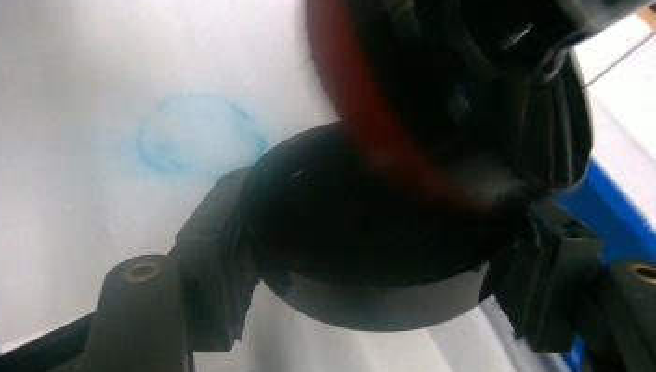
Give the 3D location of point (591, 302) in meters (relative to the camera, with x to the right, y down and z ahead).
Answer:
(0.046, 0.020, 0.069)

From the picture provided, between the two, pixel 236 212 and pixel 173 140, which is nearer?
pixel 236 212

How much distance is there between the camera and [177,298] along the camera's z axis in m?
0.06

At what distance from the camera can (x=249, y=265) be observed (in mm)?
84

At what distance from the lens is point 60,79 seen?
16.0 centimetres

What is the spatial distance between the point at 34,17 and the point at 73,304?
5.15 inches

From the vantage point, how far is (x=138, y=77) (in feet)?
0.56

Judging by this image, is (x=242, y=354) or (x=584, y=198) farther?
(x=584, y=198)

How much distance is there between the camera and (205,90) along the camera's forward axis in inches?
6.90

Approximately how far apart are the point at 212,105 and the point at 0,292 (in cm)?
9.6

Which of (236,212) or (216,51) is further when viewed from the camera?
(216,51)

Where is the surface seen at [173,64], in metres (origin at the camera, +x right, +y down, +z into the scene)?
(-0.068, -0.054, 0.179)

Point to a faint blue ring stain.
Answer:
(194, 144)

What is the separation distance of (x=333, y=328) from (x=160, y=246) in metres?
0.06

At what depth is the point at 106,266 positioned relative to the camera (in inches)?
4.94

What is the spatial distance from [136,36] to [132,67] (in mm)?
21

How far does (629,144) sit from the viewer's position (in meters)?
0.23

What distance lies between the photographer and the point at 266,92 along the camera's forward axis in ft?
0.60
